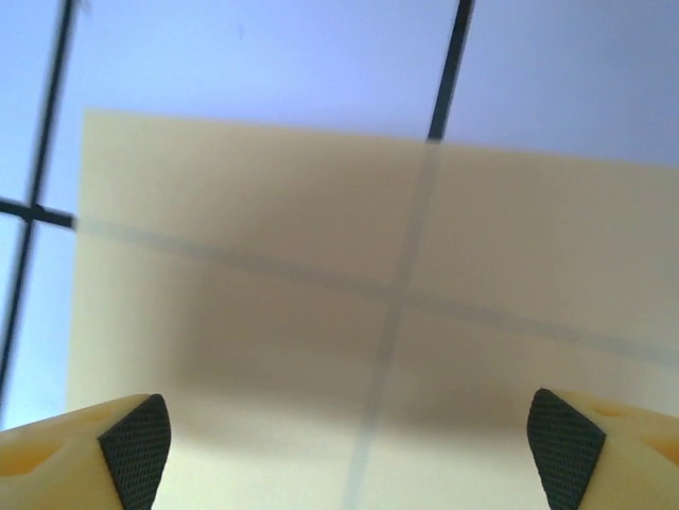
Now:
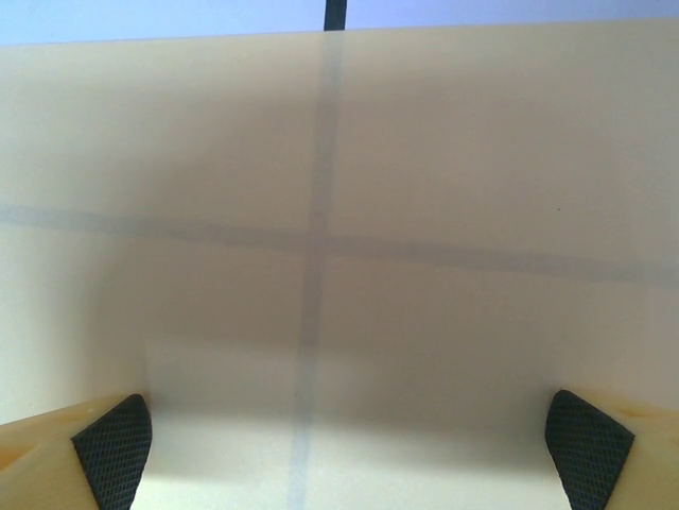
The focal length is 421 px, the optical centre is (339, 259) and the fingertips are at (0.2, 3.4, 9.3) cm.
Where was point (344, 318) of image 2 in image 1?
[412, 351]
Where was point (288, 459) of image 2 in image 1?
[353, 444]
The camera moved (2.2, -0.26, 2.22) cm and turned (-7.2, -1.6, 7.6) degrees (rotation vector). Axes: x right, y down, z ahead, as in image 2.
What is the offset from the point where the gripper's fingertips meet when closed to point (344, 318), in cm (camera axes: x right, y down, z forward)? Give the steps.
Same point in image 1: (412, 351)
Lens distortion: small
Without the rotation = (412, 351) rotated by (7.2, 1.6, -7.6) degrees = (431, 286)
Parallax in x = 431 - 344 = 87 px
Pixels from centre = 431 - 339 = 92 px
Depth = (focal length · move right - pixels from centre · move ahead) / parallax = (421 · 2.2 - 92 · 2.22) / 87 = (926.2 - 204.24) / 87 = 721.96 / 87 = 8.3 cm
Right of the camera = (x - centre x) · depth / focal length = (344 - 339) · 8.3 / 421 = 0.1 cm
Down from the camera = (y - centre y) · depth / focal length = (318 - 259) · 8.3 / 421 = 1.2 cm
From the fingertips = (right, down, depth) - fingertips = (0.1, 1.2, 8.3) - (0.2, 3.4, 9.3) = (-0.1, -2.2, -1.0) cm
Would the fingertips close on that exact spot? no
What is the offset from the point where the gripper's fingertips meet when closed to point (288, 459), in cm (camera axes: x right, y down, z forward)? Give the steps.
Same point in image 1: (353, 444)
Lens distortion: small
Without the rotation = (353, 444) rotated by (7.2, 1.6, -7.6) degrees = (384, 380)
Parallax in x = 384 - 288 = 96 px
Pixels from centre = 384 - 339 = 45 px
Depth = (focal length · move right - pixels from centre · move ahead) / parallax = (421 · 2.2 - 45 · 2.22) / 96 = (926.2 - 99.9) / 96 = 826.3 / 96 = 8.6 cm
Right of the camera = (x - centre x) · depth / focal length = (288 - 339) · 8.6 / 421 = -1.0 cm
Down from the camera = (y - centre y) · depth / focal length = (459 - 259) · 8.6 / 421 = 4.1 cm
From the fingertips = (right, down, depth) - fingertips = (-1.0, 4.1, 8.6) - (0.2, 3.4, 9.3) = (-1.2, 0.7, -0.7) cm
Would the fingertips close on that exact spot? yes
